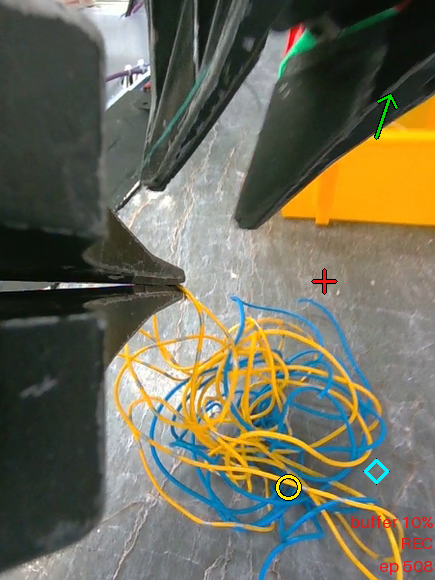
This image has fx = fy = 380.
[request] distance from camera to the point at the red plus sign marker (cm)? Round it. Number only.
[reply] 26
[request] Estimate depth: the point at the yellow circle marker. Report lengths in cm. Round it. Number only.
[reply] 18
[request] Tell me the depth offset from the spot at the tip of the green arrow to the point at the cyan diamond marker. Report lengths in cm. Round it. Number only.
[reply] 7
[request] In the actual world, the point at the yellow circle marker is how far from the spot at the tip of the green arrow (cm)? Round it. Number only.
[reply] 17
